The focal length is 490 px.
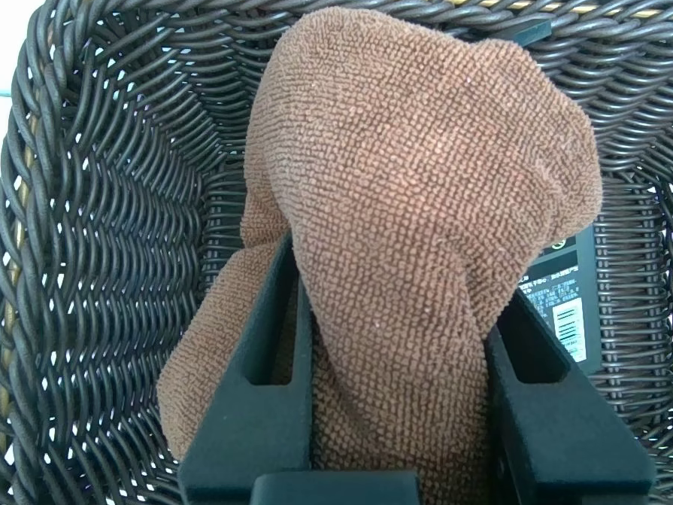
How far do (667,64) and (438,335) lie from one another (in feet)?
0.48

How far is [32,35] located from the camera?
14.6 cm

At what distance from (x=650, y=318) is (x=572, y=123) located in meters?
0.16

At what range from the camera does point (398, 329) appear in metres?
0.10

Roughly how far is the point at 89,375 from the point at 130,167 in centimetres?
7.6

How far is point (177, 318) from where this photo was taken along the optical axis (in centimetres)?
21.6

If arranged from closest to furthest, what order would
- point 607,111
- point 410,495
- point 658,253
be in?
point 410,495 → point 607,111 → point 658,253

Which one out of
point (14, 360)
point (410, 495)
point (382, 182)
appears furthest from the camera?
point (14, 360)

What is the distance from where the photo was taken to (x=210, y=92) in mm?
193

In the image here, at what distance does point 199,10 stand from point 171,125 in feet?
0.17

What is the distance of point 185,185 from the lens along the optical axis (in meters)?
0.22

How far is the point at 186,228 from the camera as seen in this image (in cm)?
22.1

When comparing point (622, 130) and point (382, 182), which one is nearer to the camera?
point (382, 182)

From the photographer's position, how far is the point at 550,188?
11.6 cm

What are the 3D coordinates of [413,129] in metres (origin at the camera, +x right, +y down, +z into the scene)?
(0.017, -0.028, 0.109)

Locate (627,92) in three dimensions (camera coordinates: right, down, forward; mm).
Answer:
(113, -62, 186)

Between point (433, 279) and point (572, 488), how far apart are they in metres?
0.05

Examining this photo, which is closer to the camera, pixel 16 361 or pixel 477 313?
pixel 477 313

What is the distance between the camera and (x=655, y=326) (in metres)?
0.24

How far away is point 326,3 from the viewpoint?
0.493 feet

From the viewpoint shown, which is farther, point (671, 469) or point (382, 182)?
point (671, 469)

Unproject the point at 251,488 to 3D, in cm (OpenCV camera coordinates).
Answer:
(-1.5, 4.2, 8.6)

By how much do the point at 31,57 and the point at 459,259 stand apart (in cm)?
13.9
